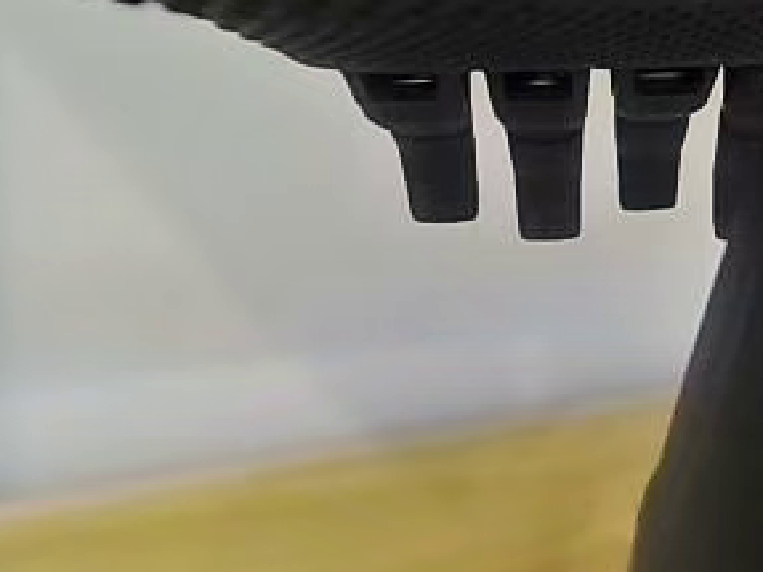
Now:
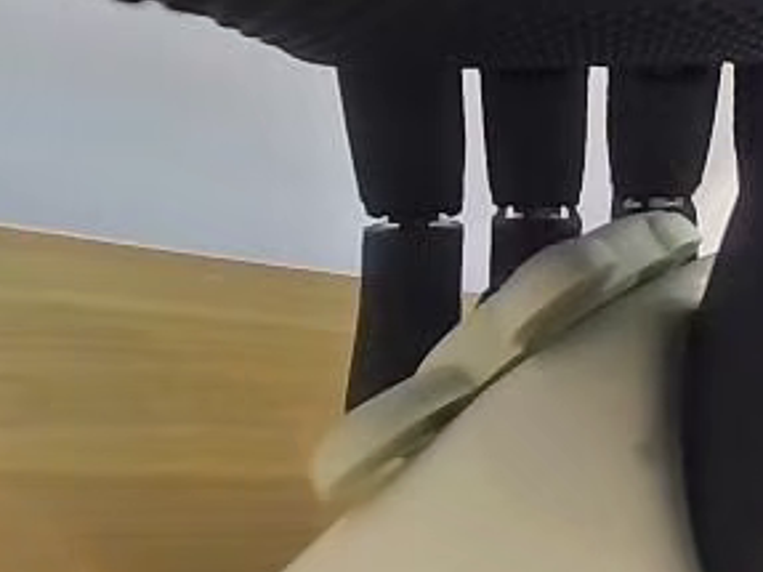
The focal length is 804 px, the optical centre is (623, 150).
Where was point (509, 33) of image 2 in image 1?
on the gripper
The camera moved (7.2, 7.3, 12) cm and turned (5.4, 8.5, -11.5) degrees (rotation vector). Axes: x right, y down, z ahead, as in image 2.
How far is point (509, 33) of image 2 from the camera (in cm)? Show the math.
Match in image 1: it moves with the camera, so can't triangulate
Estimated depth ≈ 7.9 cm
